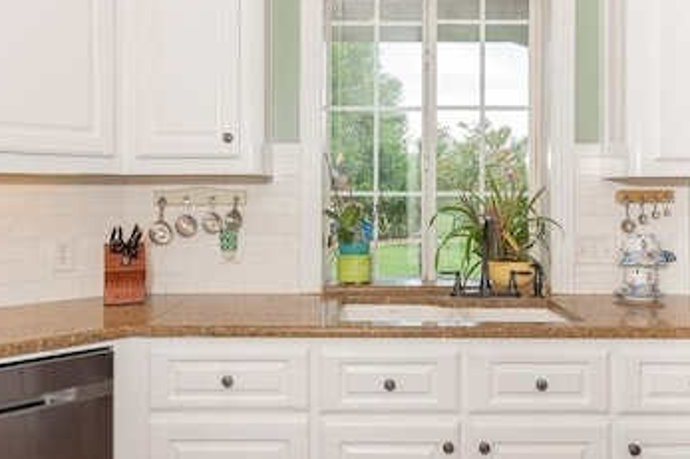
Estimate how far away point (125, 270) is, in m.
2.350
